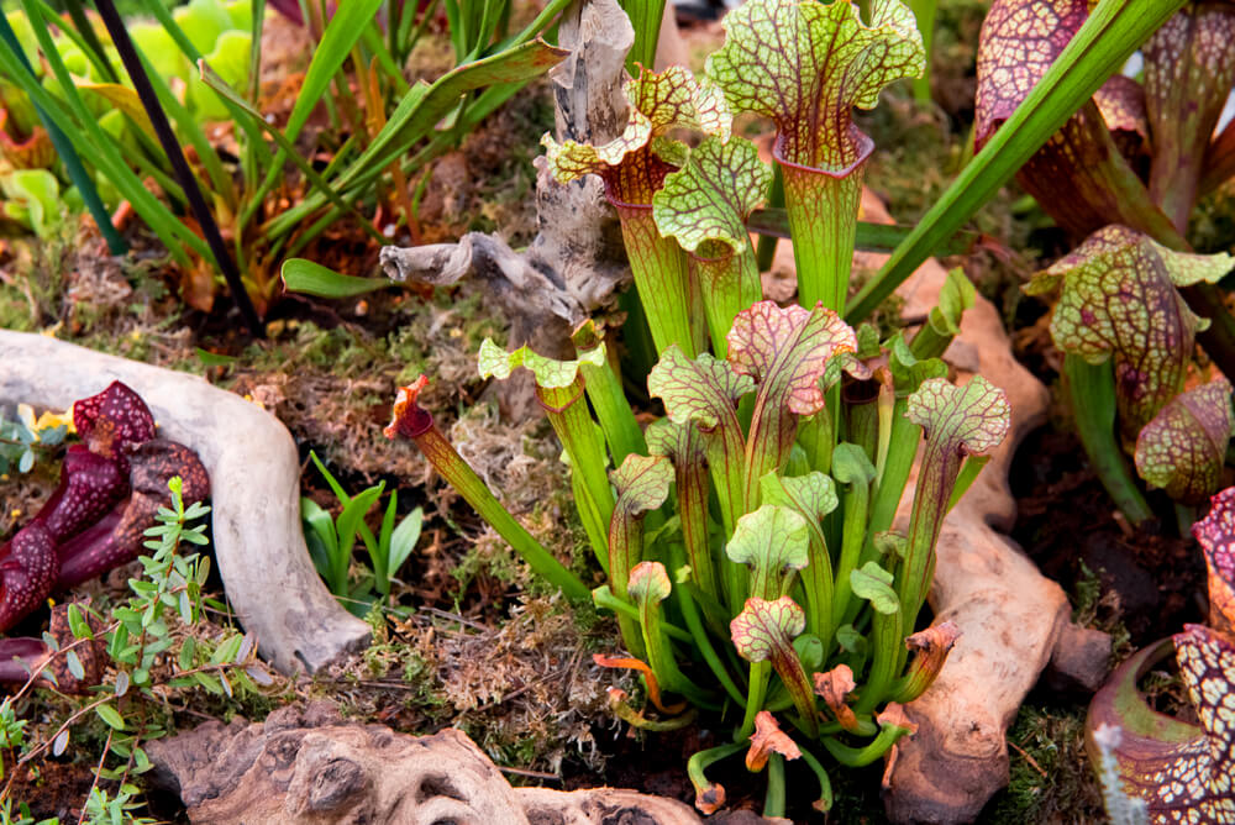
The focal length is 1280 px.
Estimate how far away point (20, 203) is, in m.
0.628
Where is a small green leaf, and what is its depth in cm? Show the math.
Pixel: (645, 122)
Opposite edges: (548, 169), (714, 88)
Apparent size = sqrt((714 - 548)^2 + (169 - 88)^2) = 185 px
Physical size: about 5.7 cm
Depth = focal length * physical size / apparent size = 1280 * 5.7 / 185 = 39.4 cm
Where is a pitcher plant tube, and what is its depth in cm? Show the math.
Pixel: (642, 182)
Opposite edges: (645, 71), (657, 350)
Apparent size = sqrt((657 - 645)^2 + (350 - 71)^2) = 279 px
Physical size: about 8.9 cm
Depth = focal length * physical size / apparent size = 1280 * 8.9 / 279 = 40.8 cm
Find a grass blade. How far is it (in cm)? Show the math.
Pixel: (287, 150)
Opposite edges: (198, 63), (385, 243)
Apparent size = sqrt((385 - 198)^2 + (243 - 63)^2) = 260 px
Physical size: about 9.6 cm
Depth = focal length * physical size / apparent size = 1280 * 9.6 / 260 = 47.3 cm
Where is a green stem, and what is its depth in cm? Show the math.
Pixel: (583, 452)
Opposite edges: (561, 388), (608, 551)
Apparent size = sqrt((608 - 561)^2 + (551 - 388)^2) = 170 px
Physical size: about 5.5 cm
Depth = focal length * physical size / apparent size = 1280 * 5.5 / 170 = 41.4 cm
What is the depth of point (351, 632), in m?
0.468
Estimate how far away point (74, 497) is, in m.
0.488
